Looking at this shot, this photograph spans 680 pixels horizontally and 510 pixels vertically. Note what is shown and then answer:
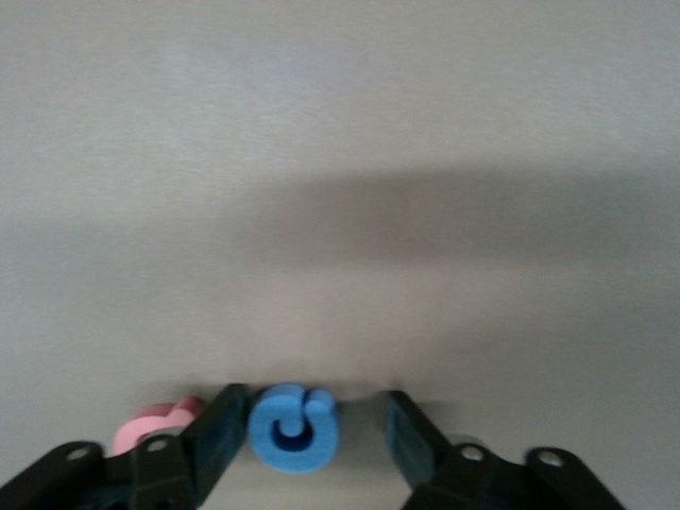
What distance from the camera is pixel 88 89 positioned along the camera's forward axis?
129 mm

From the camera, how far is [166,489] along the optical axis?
0.091 metres

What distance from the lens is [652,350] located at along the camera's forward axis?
0.135 meters

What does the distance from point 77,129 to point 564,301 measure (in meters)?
0.168

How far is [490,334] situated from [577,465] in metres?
0.047

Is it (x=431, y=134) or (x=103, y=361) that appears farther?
(x=103, y=361)

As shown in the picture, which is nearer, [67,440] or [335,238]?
[335,238]

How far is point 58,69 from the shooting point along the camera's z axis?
12.8 cm

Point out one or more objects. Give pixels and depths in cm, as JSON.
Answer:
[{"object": "blue curled letter", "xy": [292, 426], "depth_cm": 14.0}]

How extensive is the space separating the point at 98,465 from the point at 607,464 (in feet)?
0.531

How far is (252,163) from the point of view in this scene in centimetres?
13.1

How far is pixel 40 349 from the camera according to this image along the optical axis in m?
0.149

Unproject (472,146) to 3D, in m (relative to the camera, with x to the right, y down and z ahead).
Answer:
(0.039, -0.035, 0.125)

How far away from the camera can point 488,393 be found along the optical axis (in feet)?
0.464

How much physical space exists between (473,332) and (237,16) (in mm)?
123

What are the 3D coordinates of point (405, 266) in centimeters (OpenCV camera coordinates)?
(2.0, 0.2, 13.4)

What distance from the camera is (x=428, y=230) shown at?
0.431 feet
